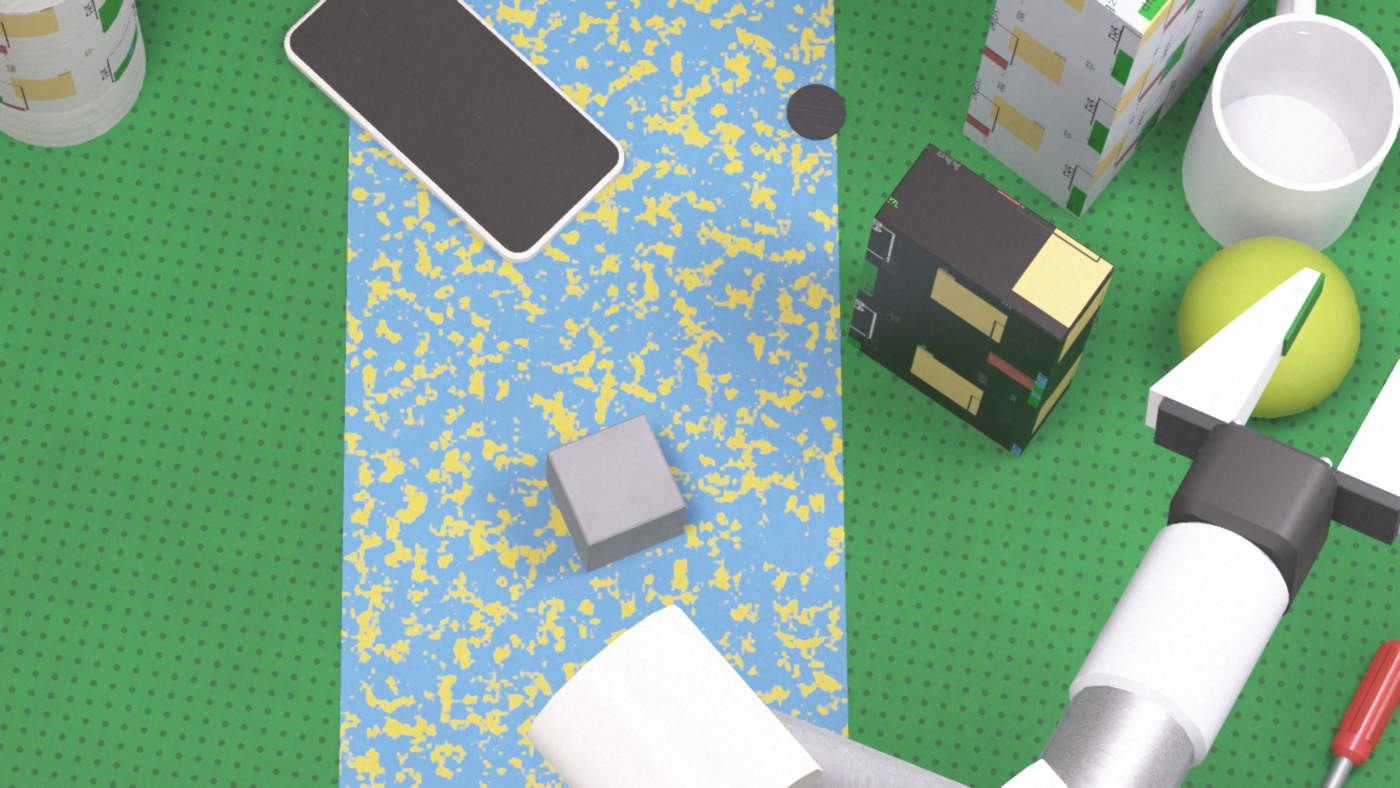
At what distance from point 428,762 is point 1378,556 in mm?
405

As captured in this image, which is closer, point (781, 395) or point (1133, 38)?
point (1133, 38)

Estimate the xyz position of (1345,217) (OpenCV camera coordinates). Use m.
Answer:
(0.271, -0.074, 1.862)

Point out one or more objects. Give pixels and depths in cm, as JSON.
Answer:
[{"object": "phone", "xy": [460, 114], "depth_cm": 188.6}, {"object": "coin", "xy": [816, 112], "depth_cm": 189.9}]

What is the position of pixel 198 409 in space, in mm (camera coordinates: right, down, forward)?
(-210, 6, 1852)

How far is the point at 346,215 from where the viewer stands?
1880mm

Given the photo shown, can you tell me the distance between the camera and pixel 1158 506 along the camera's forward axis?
6.085 feet

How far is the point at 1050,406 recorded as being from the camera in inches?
72.56

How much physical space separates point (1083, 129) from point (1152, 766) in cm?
40.4

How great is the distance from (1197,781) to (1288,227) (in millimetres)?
234

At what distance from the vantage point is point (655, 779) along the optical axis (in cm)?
126.9

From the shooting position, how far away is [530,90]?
189.1cm

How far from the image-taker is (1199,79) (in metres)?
1.913

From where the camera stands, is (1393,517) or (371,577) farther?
(371,577)

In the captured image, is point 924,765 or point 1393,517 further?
point 924,765

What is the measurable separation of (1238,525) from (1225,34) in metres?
0.436

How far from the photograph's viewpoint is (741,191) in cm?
188.9

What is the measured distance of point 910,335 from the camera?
1.812 meters
